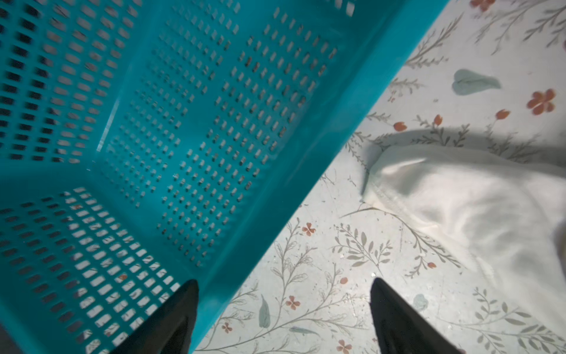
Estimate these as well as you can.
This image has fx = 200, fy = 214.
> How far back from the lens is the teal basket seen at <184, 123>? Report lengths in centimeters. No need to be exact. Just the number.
21
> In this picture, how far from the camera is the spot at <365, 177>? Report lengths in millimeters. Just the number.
177
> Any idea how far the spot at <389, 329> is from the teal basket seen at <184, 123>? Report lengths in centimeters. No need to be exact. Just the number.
23
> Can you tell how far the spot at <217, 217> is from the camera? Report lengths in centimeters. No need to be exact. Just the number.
21
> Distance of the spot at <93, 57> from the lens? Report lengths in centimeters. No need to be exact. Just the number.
20
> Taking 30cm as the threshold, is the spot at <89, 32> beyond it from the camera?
No.
